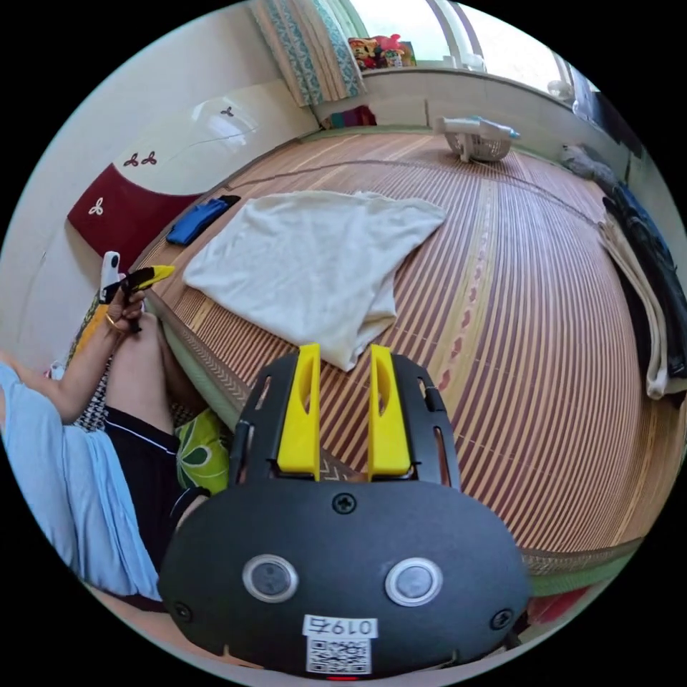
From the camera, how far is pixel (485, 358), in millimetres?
226mm
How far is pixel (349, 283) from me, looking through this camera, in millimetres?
331mm
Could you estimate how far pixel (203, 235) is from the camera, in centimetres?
64.5cm
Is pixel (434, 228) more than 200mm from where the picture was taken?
Yes
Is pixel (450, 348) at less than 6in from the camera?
No
